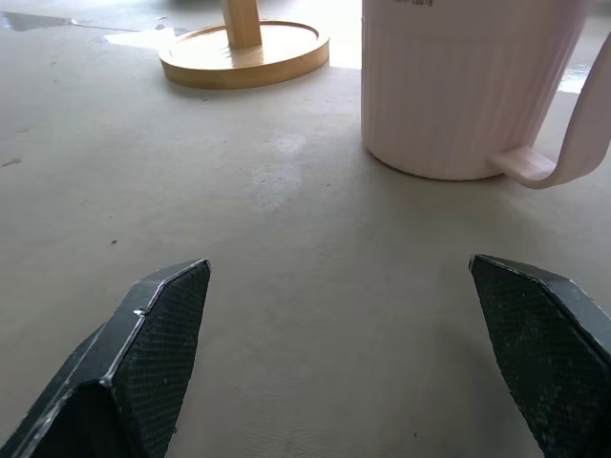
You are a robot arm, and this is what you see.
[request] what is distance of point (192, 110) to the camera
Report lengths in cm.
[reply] 23.3 cm
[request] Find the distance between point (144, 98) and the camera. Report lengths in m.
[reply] 0.254 m
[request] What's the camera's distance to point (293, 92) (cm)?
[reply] 24.4 cm
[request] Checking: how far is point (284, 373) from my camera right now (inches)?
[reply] 4.0 in
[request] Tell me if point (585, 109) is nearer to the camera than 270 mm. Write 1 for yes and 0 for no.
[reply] 1
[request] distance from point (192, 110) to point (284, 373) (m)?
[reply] 0.185 m
